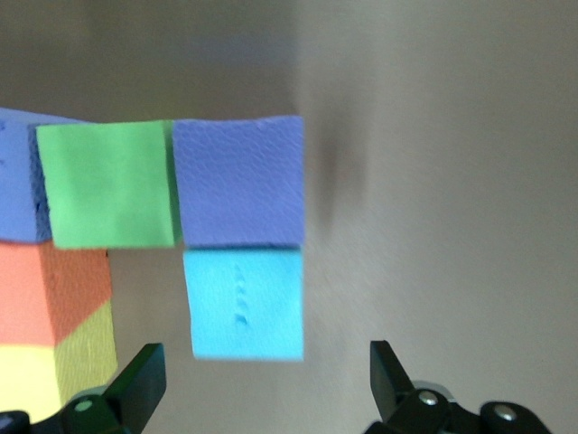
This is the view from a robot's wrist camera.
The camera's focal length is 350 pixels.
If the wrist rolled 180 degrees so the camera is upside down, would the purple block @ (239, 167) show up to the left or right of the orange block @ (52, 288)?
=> left
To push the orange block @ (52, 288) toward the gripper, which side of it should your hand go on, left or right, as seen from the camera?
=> left
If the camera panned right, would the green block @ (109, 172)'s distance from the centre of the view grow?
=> yes
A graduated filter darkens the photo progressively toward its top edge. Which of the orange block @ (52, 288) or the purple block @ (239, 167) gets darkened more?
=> the purple block
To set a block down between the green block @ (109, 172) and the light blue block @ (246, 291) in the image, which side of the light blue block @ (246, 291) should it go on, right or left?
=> left
